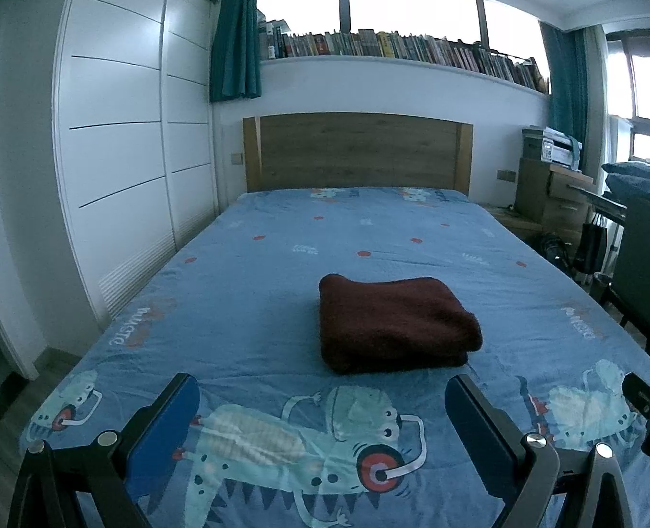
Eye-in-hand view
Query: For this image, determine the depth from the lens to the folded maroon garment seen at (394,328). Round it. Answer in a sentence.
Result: It's about 0.39 meters away.
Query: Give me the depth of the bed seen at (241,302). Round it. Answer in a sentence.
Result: That's 0.55 meters.
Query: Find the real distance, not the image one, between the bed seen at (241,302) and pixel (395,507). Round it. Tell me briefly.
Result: ~0.44 meters
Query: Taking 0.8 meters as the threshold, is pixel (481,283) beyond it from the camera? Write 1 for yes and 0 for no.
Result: 0
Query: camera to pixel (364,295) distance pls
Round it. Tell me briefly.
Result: 0.47 meters, roughly.
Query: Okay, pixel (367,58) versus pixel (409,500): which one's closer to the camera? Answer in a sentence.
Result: It looks like pixel (409,500) is nearer.
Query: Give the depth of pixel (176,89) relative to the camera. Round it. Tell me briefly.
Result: 1.29 meters from the camera.
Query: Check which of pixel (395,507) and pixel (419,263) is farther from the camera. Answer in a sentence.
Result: The more distant is pixel (419,263).
